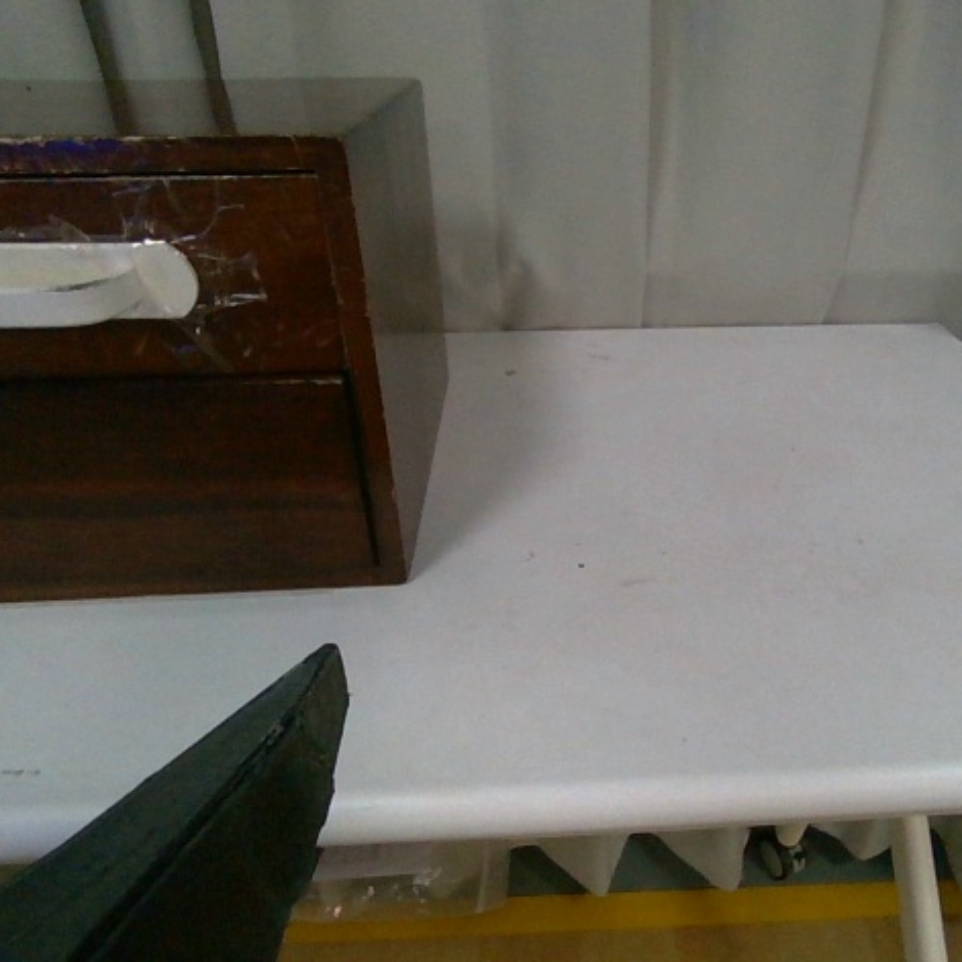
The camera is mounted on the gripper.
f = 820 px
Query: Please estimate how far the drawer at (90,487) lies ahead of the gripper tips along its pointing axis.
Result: 23.4 cm
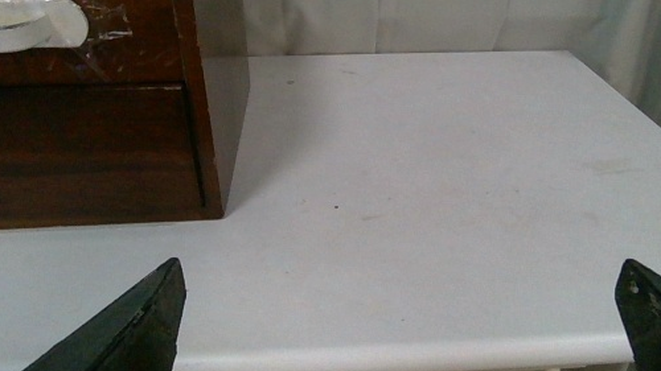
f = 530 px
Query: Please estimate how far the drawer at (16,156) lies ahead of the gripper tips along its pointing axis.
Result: 23.3 cm
